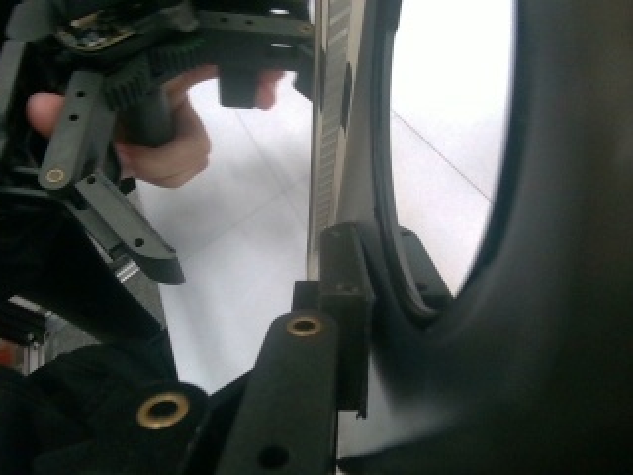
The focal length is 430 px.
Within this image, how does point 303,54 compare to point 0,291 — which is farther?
point 0,291

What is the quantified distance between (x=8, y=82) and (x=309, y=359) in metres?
0.161

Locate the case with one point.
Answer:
(343, 127)

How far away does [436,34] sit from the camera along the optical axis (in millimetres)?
318

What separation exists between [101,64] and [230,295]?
154mm

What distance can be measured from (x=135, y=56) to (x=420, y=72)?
0.206m

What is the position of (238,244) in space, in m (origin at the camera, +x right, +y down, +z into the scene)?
(-0.053, 0.005, 0.293)

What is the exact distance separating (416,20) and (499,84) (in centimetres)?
10.7

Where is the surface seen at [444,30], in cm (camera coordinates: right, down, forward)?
(9.5, -15.4, 31.7)

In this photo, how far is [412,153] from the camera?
26.9 centimetres

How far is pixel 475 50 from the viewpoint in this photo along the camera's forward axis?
292 millimetres

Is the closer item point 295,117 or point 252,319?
point 252,319

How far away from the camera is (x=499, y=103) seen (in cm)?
26.0

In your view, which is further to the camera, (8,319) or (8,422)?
(8,319)

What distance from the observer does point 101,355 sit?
1.098ft

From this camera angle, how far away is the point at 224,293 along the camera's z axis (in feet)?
0.904

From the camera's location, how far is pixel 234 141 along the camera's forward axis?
0.357 m

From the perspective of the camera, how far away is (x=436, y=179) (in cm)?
25.1
